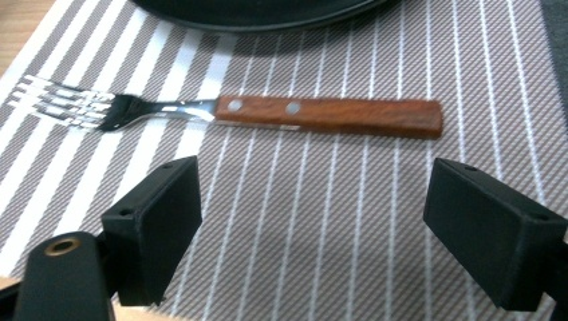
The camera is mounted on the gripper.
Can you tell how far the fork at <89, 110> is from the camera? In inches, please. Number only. 6.3
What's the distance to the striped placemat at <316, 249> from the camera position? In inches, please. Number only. 4.4
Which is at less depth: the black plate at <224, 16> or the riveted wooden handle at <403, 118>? riveted wooden handle
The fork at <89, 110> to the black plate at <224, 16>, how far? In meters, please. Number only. 0.091
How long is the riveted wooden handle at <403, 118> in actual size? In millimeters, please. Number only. 97
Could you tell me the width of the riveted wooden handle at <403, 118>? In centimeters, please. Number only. 1.4
